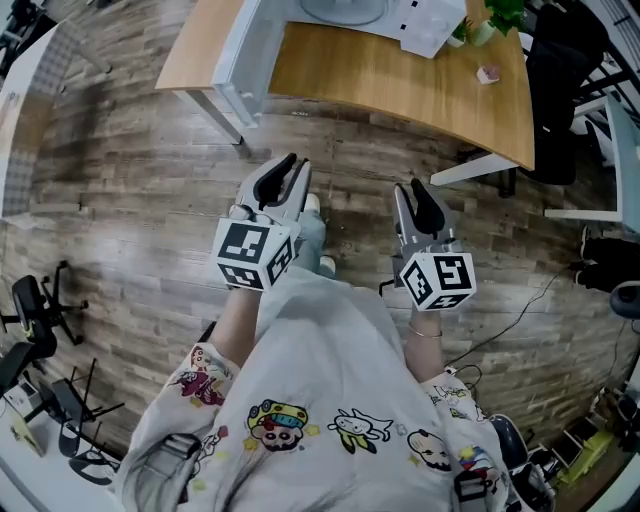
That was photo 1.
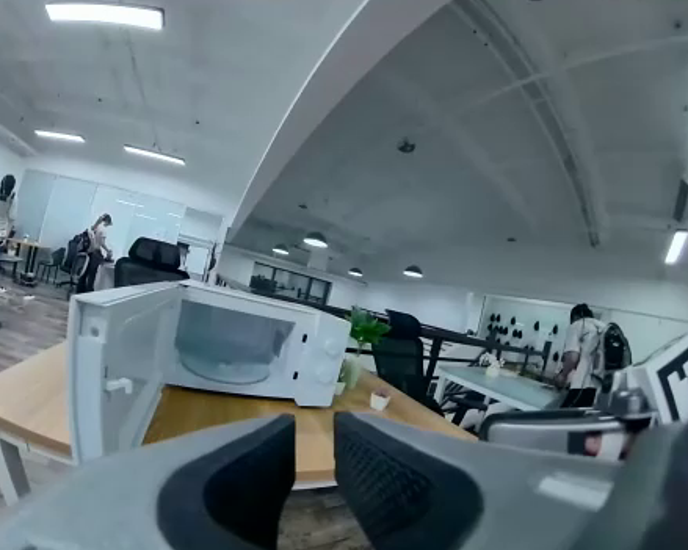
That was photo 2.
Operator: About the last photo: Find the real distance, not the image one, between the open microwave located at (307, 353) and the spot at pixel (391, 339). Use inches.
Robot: roughly 35.7 inches
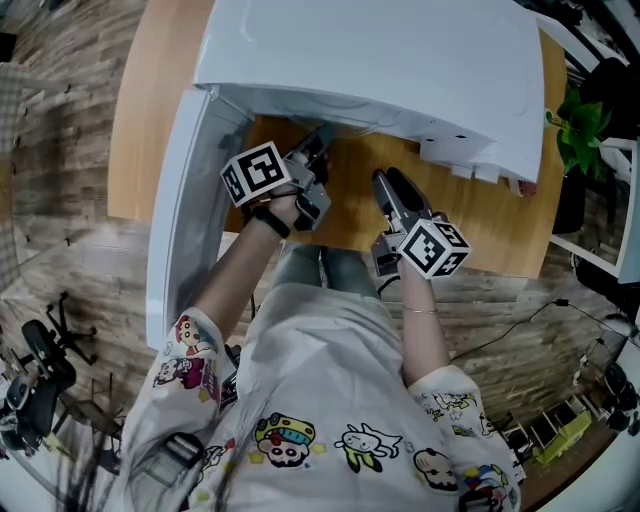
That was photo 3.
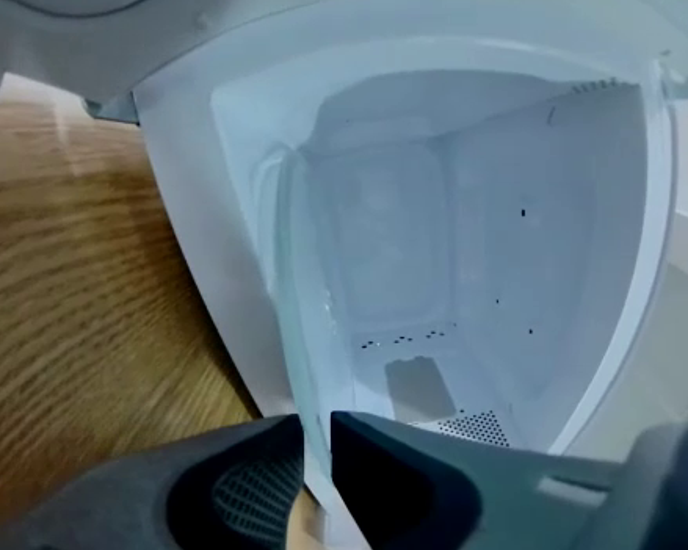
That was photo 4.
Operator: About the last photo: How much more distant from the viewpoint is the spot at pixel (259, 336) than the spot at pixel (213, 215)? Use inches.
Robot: The gap is 0.9 inches.
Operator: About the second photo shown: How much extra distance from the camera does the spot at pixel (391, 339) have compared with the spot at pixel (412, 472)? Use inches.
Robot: About 51.6 inches.
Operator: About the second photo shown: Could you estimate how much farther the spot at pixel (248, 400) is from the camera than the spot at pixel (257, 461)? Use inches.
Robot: Approximately 17.1 inches.
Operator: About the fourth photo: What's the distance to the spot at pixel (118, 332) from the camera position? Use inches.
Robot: Approximately 2.3 inches.
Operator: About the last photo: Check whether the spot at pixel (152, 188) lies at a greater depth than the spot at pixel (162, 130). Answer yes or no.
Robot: yes
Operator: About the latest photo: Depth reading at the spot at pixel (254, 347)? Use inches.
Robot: Somewhere near 3.7 inches.
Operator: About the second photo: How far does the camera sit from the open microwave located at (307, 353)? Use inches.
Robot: Around 22.0 inches.
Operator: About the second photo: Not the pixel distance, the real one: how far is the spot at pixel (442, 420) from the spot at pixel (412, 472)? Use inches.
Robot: They're about 31.7 inches apart.
